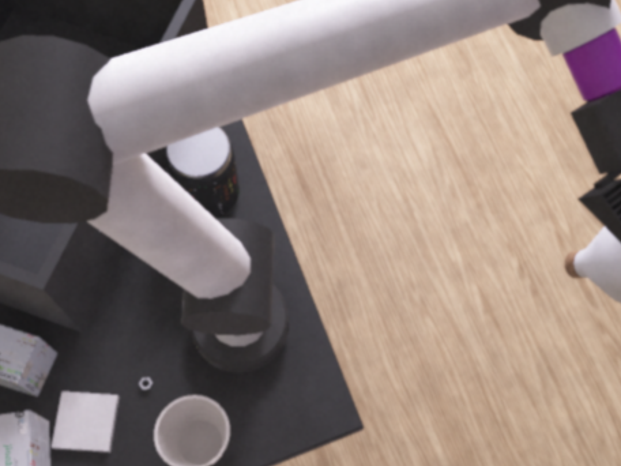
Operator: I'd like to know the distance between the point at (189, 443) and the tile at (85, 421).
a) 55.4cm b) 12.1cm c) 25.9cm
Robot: b)
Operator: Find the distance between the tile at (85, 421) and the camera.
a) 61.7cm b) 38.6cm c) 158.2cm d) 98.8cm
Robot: d)
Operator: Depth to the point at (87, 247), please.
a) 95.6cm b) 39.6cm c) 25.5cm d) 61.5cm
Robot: a)
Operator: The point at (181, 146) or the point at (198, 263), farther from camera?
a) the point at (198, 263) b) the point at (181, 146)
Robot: b)
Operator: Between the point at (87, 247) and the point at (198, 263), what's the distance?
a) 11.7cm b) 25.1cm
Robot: b)
